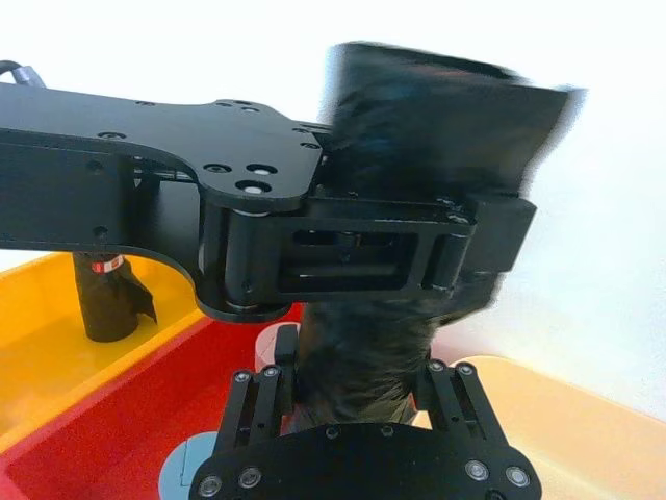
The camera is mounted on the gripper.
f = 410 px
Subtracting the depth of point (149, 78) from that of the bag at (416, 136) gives -32 cm.
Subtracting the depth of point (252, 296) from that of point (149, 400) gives 22 cm.
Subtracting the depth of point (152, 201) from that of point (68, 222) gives -3 cm.
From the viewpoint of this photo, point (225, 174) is 8 cm away.
